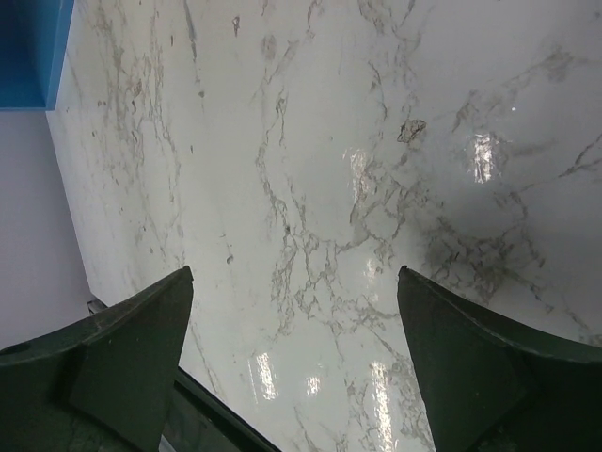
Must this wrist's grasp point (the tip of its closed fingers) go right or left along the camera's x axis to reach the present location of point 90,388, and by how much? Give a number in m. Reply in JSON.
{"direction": "left", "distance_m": 0.042}

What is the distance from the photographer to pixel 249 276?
0.26m

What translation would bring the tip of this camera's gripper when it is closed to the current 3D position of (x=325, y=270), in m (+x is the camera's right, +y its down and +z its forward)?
(0.016, 0.003, 0.049)

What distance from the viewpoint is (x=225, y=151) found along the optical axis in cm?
24.5

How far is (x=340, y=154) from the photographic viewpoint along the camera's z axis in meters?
0.17

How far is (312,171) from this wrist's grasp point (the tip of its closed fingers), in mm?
64

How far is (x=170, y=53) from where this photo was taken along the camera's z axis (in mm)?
271

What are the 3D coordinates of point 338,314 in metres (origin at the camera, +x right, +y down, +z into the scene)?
(0.021, 0.048, 0.199)

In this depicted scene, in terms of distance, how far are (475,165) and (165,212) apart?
0.955 ft

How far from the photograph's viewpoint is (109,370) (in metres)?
0.08

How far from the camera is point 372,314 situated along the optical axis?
0.18 m

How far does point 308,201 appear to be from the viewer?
0.646ft

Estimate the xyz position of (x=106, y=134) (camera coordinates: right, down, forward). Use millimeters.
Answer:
(-226, -109, 428)

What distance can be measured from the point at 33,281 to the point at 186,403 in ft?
1.62

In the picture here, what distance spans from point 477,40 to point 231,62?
0.14 m

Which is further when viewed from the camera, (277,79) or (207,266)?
(207,266)

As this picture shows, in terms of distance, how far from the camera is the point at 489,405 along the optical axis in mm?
77

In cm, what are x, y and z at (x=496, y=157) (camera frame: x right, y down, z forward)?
(6.6, -2.3, 12.3)

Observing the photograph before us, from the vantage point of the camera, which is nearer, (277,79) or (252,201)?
(277,79)

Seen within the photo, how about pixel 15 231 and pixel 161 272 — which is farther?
pixel 15 231

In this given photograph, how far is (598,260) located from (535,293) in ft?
0.07

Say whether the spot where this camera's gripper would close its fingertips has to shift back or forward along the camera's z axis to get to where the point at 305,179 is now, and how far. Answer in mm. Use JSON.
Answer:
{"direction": "forward", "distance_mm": 45}

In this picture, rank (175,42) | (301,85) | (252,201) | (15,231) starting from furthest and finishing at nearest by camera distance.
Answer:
(15,231), (175,42), (252,201), (301,85)

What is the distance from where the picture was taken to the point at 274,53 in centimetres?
19.0

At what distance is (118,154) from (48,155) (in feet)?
1.31

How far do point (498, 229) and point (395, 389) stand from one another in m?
0.10

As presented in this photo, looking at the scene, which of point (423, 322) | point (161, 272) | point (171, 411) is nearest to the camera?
point (423, 322)
